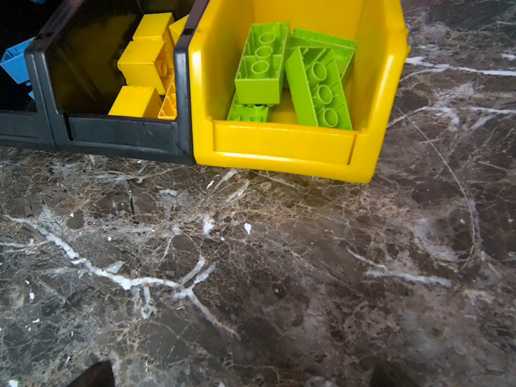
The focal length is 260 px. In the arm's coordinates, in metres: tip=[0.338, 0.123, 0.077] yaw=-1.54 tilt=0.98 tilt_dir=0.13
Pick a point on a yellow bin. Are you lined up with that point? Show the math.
Yellow bin: at (282, 147)
Going straight down, the gripper lands at: (254, 378)
Error right in the picture ≈ 0.027 m
Error up in the picture ≈ 0.122 m
Picture right, in the arm's axes = (cos(yaw), sin(yaw)) = (cos(-1.54), sin(-1.54)) = (0.031, -1.000)
Picture up, in the arm's axes = (-sin(yaw), cos(yaw)) = (1.000, 0.031)
Move = error right * picture right + error up * picture up = 0.027 * (0.031, -1.000) + 0.122 * (1.000, 0.031) = (0.123, -0.023) m
Goal = tip + move = (0.338, 0.123) + (0.123, -0.023) = (0.461, 0.100) m
Distance to move = sqrt(0.123^2 + (-0.023)^2) = 0.125 m
Lined up (within 0.02 m)? 0.125 >= 0.02, so no
